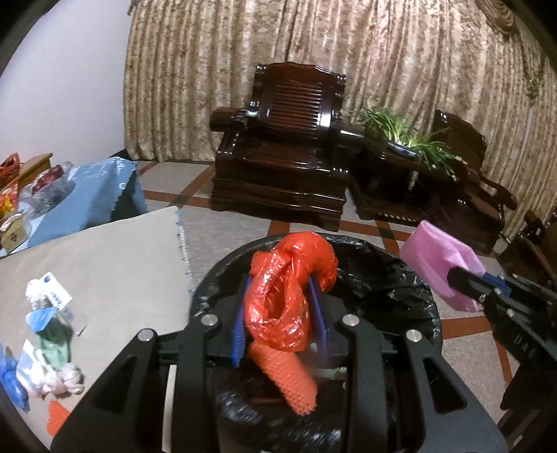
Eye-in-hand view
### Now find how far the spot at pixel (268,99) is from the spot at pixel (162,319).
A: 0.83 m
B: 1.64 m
B

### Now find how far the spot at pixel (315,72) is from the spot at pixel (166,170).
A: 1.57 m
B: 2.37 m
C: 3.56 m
A

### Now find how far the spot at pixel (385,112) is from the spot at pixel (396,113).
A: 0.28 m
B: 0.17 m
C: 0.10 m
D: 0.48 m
A

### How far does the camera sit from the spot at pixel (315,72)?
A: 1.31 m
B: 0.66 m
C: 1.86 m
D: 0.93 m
A

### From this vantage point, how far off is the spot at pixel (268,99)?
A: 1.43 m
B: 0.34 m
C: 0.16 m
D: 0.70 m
A

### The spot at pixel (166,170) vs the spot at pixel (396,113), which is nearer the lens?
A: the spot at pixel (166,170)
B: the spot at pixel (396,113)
B

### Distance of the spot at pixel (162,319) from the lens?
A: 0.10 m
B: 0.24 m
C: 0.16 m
B

